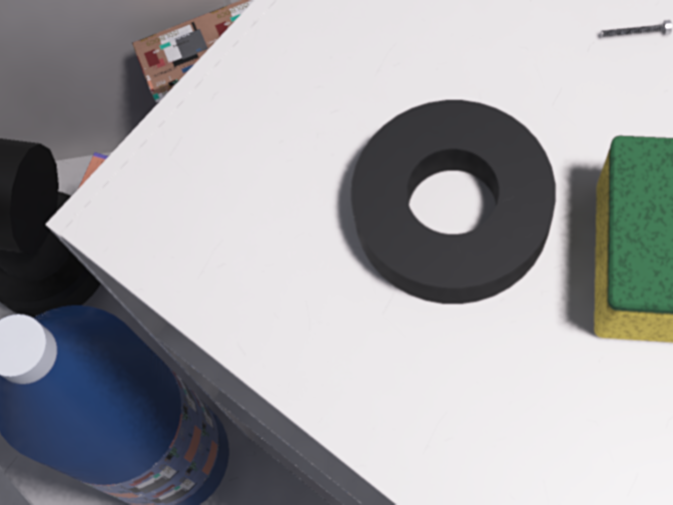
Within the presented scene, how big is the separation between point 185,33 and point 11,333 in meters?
0.28

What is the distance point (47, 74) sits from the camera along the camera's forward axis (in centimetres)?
77.7

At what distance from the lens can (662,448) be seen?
14.02 inches

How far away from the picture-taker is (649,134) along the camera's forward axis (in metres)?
0.40

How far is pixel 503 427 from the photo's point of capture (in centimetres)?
36.4

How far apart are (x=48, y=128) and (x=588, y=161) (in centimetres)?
55.9

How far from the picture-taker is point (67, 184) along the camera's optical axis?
89.3 centimetres

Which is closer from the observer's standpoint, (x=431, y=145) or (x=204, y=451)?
(x=431, y=145)

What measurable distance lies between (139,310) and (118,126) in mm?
390

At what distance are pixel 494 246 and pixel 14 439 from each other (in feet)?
1.05

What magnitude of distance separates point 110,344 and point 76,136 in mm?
338

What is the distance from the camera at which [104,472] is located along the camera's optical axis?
61.2cm

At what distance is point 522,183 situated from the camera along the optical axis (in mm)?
373

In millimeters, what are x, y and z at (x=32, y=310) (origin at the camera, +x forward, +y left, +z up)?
(829, 231, -44)

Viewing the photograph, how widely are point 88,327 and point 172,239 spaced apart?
19.1 cm

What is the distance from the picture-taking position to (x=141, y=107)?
838mm

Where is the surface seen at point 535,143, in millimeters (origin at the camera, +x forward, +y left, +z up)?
(377, -70, 38)

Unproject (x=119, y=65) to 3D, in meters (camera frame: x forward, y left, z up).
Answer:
(0.778, 0.155, 0.134)

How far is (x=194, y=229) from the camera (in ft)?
1.31
